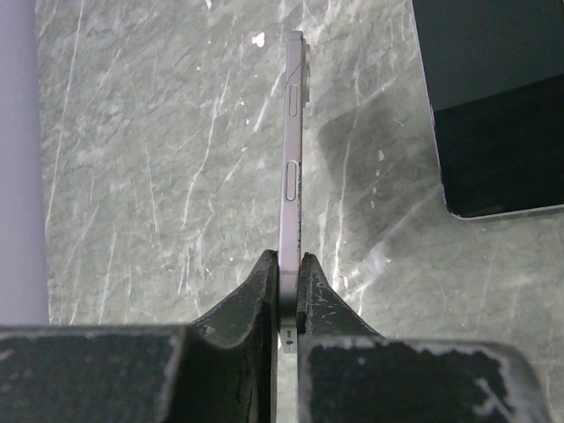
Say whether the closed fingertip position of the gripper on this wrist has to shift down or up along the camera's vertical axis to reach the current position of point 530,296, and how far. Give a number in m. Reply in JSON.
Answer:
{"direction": "down", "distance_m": 0.025}

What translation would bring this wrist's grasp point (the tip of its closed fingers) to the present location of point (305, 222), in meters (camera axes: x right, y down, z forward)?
(0.011, -0.011, 0.110)

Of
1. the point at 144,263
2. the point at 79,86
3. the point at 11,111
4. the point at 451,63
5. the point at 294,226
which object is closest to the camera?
the point at 294,226

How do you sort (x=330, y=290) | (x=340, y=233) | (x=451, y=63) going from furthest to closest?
(x=340, y=233) → (x=451, y=63) → (x=330, y=290)

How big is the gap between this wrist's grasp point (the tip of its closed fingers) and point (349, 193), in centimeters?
10.4

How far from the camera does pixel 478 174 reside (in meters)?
0.192

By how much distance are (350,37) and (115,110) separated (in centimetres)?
25.0

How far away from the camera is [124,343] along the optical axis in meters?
0.036

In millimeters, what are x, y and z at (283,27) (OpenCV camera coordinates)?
(1, -133, 276)

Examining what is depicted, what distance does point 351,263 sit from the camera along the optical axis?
239 millimetres

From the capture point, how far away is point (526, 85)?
0.181 metres

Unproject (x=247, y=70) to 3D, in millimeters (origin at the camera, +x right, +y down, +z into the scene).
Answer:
(-26, -108, 294)

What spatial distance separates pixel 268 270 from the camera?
11.7 cm

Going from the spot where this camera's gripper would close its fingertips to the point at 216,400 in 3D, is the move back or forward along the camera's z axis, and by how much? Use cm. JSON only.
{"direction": "back", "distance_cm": 10.4}

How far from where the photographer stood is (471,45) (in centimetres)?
19.6

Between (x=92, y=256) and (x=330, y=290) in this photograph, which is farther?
(x=92, y=256)

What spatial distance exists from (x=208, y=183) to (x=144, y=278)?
0.112 meters

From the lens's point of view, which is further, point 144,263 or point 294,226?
point 144,263

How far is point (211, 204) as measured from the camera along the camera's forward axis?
0.308 metres

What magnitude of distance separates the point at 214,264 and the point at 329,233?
0.104m

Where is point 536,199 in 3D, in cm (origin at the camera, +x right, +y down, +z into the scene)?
(12.5, -0.6, 17.8)

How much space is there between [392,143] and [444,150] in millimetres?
34

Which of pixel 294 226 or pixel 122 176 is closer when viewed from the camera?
pixel 294 226

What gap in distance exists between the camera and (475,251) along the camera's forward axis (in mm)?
198

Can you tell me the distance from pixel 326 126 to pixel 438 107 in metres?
0.074

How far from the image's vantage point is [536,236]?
183 millimetres

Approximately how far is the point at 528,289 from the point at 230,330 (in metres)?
0.174
